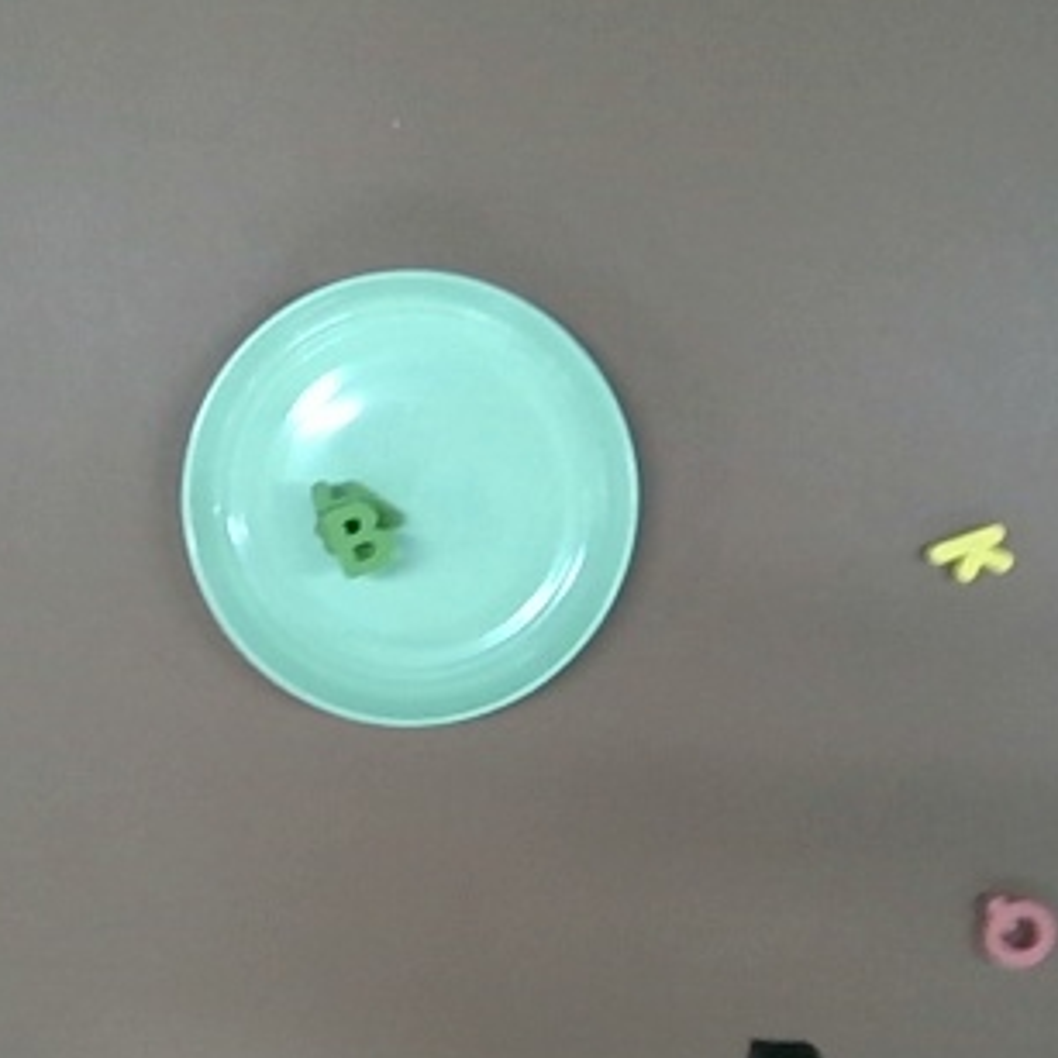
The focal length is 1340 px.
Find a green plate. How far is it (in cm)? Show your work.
Position in the image: (418, 387)
Edges: (410, 273), (410, 725)
Size in the image = 725 − 273 = 452 px
Actual size ≈ 19.9 cm
Depth = focal length × actual size ÷ size in the image = 1340 × 19.9 ÷ 452 = 59.0 cm
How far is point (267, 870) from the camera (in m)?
0.638
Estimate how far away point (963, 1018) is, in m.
0.648
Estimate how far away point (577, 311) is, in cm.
60.3
